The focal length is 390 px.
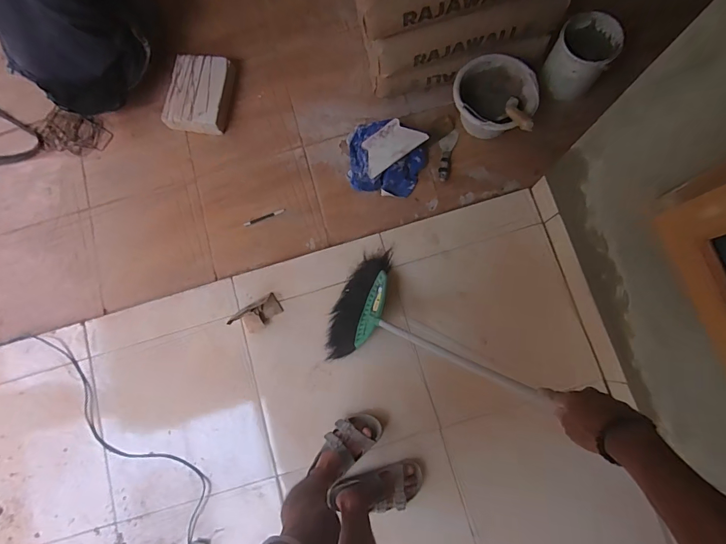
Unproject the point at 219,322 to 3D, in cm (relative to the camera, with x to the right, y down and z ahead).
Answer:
(-44.1, 15.5, 120.1)

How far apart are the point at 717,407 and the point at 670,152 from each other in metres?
0.48

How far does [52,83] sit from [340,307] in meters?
1.06

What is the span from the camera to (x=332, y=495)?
106.0 cm

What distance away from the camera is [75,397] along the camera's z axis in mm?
1168

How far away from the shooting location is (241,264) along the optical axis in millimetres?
1261

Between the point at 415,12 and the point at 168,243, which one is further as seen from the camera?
the point at 168,243

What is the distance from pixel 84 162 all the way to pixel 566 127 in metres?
1.62

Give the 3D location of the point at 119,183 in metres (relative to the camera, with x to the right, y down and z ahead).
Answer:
(-0.831, -0.302, 1.336)

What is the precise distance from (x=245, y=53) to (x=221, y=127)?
26.9 cm

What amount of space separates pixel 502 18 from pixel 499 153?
370 millimetres

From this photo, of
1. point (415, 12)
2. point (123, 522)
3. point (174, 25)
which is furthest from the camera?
point (174, 25)

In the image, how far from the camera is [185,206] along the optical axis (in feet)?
4.28

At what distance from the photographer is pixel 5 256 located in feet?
4.25

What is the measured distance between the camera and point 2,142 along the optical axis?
1344 millimetres

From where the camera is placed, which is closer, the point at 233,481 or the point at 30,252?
the point at 233,481

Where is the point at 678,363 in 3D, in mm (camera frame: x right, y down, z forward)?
(653, 190, 812)

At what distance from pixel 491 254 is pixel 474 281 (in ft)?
0.32

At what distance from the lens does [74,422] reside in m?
1.17

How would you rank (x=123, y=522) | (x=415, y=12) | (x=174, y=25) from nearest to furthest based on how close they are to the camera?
(x=415, y=12)
(x=123, y=522)
(x=174, y=25)

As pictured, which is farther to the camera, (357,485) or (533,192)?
(533,192)

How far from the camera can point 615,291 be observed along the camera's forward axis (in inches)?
37.87

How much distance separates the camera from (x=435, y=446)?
3.660 feet
